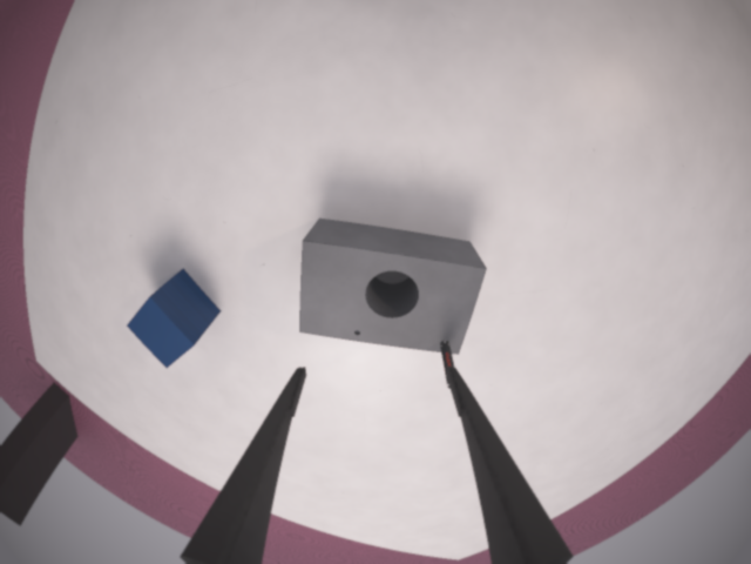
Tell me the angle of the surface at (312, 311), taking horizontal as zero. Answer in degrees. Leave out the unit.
0
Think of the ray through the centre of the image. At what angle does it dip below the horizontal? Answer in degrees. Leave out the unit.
63
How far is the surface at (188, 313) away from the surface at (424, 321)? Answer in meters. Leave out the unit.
0.22
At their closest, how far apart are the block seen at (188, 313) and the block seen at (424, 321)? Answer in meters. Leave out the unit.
0.11
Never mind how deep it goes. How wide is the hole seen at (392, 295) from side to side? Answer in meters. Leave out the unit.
0.04
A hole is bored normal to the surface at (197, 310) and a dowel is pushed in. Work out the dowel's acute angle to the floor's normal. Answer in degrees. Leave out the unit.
90
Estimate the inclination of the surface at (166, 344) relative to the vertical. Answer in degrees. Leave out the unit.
90
